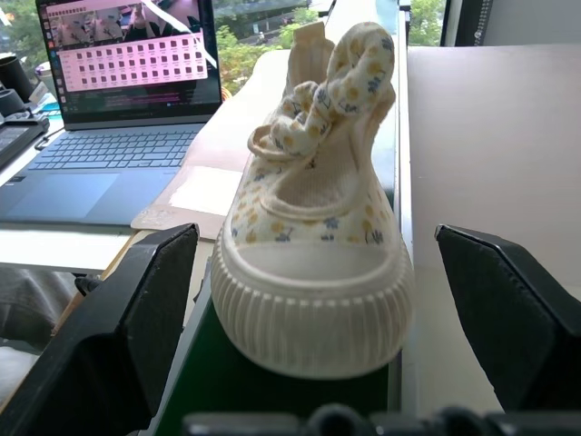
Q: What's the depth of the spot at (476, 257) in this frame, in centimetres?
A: The spot at (476, 257) sits about 8.5 centimetres away.
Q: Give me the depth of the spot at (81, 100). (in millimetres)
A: 554 millimetres.
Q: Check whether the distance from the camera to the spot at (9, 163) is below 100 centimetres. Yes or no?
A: yes
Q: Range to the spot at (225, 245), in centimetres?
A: It's 11.3 centimetres away.
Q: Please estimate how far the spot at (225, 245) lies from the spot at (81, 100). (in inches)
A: My estimate is 22.5 inches.
